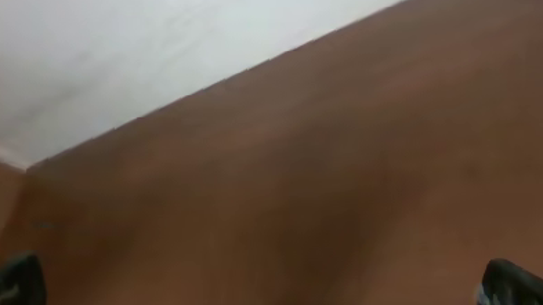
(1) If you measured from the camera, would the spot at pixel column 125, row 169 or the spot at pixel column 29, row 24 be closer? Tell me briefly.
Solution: Closer: the spot at pixel column 29, row 24
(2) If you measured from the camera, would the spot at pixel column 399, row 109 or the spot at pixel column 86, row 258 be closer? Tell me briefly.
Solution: Closer: the spot at pixel column 399, row 109
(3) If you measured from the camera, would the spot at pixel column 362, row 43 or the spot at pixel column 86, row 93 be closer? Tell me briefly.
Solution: Closer: the spot at pixel column 362, row 43
